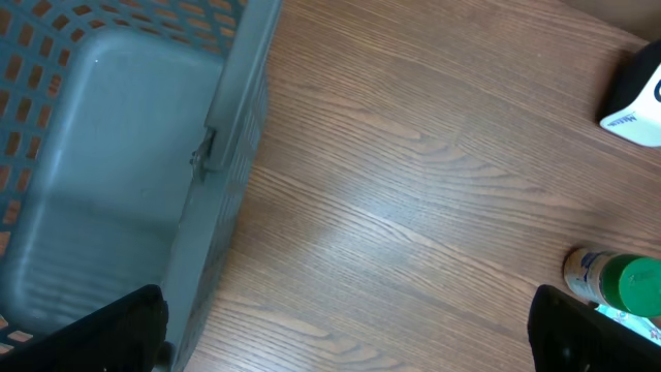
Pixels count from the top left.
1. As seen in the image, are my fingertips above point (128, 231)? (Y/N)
N
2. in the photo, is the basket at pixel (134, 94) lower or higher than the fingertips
higher
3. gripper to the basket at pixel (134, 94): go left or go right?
left
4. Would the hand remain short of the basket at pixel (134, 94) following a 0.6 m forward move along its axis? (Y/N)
N
